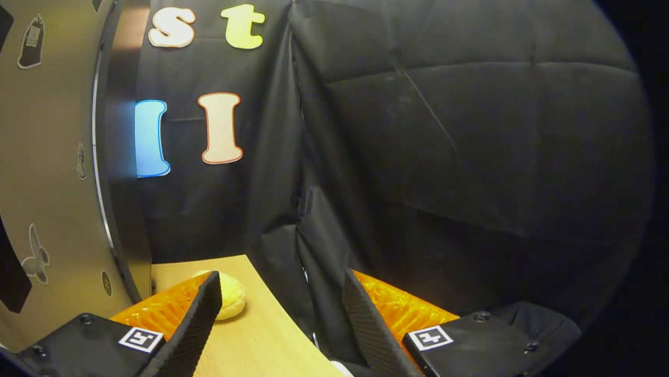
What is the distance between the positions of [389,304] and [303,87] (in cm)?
97.0

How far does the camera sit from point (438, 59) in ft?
1.509

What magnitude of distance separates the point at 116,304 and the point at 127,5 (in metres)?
0.551

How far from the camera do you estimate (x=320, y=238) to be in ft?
3.248

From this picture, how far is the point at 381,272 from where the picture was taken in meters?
0.790

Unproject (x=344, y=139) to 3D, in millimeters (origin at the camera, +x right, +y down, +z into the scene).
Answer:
(36, -181, 811)

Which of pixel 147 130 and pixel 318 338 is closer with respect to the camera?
pixel 147 130

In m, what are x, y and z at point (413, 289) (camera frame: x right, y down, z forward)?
(0.248, 0.340, 0.668)

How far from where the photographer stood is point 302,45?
862 millimetres

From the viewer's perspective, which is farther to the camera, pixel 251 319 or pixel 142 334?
pixel 251 319

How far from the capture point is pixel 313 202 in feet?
3.357

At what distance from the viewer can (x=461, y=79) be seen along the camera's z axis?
435 millimetres

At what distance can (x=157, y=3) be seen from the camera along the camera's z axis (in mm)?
532

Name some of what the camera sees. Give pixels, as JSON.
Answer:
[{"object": "desk", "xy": [264, 360]}, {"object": "open cabinet door", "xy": [37, 165]}]

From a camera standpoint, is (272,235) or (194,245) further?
(272,235)

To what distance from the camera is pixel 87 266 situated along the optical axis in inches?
6.22

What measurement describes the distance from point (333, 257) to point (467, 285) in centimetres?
55.6

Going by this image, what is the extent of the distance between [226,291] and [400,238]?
48.7 cm
